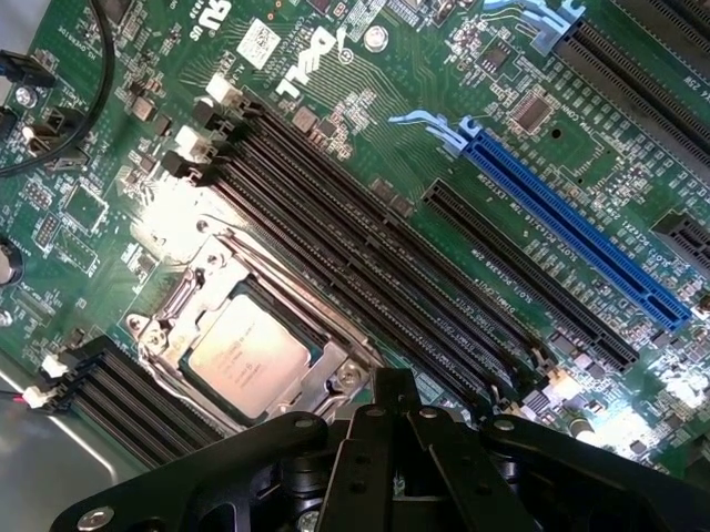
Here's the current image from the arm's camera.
Input: Given pixel (209, 110) and pixel (554, 422), return the one farther from the camera.
Output: pixel (554, 422)
Input: In this picture, how far from the camera is pixel (311, 30)? Round it.
Output: around 15 cm
Input: For this image, determine the depth of pixel (152, 101). Round it.
Output: around 16 cm
Input: In this image, which is closer: pixel (311, 116) or pixel (472, 472)?
Output: pixel (472, 472)
Input: In this picture, how far from the camera is pixel (338, 201)? Round it.
Output: around 16 cm
Input: Length of the straight line joining pixel (311, 30) and pixel (311, 116)? Round it.
Output: around 3 cm
